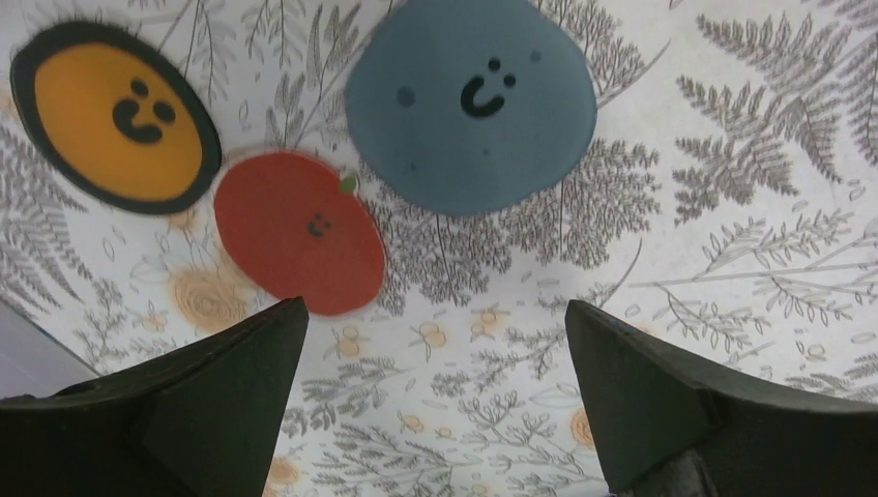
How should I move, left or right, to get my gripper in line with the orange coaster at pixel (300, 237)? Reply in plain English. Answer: The orange coaster at pixel (300, 237) lies to the gripper's left.
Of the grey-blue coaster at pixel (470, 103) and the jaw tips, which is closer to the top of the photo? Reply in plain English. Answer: The grey-blue coaster at pixel (470, 103) is closer to the top edge than the jaw tips.
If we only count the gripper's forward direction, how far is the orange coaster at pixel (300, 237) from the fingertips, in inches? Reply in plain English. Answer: Along where the gripper points, the separation between its tips and the orange coaster at pixel (300, 237) is 2 inches.
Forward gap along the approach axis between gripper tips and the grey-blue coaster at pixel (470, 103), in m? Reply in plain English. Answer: Looking down the gripper's axis, the fingertips are behind the grey-blue coaster at pixel (470, 103) by 0.06 meters.
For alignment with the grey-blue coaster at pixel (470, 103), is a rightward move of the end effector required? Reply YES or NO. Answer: YES
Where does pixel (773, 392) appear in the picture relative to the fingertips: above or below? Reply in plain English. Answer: In the picture, pixel (773, 392) is below the fingertips.
